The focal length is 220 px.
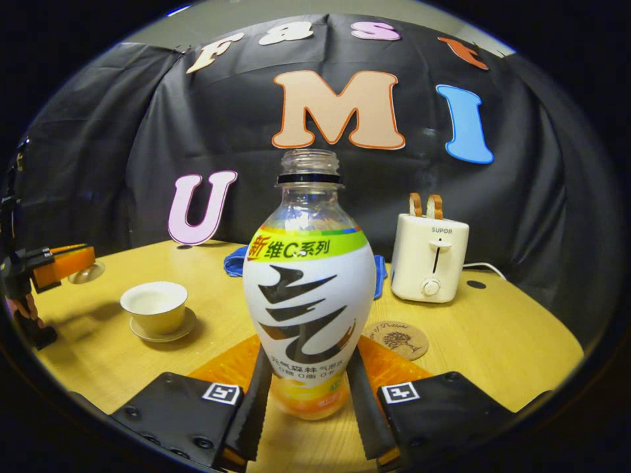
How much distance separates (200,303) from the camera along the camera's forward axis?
1.001 ft

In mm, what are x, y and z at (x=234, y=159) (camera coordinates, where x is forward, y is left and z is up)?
(645, 275, 301)

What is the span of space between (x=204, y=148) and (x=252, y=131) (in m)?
0.227

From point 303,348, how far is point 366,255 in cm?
5.1

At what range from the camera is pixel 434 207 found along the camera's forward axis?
39.8 cm

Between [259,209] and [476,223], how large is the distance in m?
0.682

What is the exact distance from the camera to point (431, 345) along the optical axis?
0.703 feet

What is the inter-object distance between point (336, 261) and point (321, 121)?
577mm

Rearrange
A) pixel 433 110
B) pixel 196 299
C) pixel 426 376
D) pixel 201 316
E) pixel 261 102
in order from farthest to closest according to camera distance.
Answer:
pixel 261 102 → pixel 433 110 → pixel 196 299 → pixel 201 316 → pixel 426 376

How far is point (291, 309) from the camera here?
0.232 feet

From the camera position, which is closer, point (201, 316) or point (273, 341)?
point (273, 341)

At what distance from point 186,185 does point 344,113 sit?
63.5 cm

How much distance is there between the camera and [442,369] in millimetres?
165

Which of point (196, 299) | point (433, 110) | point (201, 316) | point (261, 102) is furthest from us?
point (261, 102)

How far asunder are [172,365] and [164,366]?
1.0 centimetres

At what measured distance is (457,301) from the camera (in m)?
0.335

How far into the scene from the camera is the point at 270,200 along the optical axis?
658 mm

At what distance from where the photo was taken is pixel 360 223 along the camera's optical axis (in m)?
0.606

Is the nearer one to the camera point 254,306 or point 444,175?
point 254,306

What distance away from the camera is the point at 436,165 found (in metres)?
0.491

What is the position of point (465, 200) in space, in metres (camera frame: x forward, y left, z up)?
(0.485, -0.426, 0.121)

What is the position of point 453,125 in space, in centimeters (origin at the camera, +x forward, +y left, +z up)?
(43.1, -39.9, 36.5)
